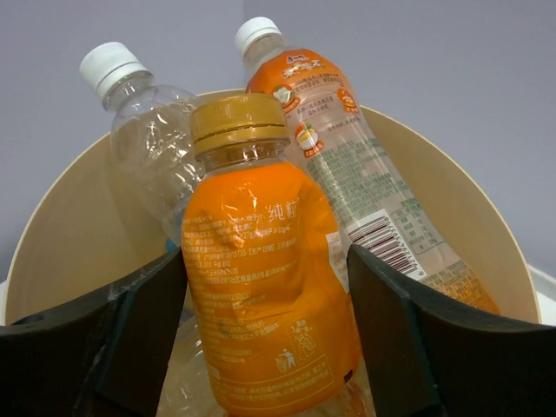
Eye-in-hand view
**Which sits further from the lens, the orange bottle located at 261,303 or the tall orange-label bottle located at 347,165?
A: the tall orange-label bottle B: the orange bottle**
A: the tall orange-label bottle

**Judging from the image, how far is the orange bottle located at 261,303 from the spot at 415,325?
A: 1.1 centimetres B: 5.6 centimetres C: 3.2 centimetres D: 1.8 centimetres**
B: 5.6 centimetres

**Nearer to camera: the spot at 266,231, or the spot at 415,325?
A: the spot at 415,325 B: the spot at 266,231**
A: the spot at 415,325

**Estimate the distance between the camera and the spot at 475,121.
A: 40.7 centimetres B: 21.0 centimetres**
A: 40.7 centimetres

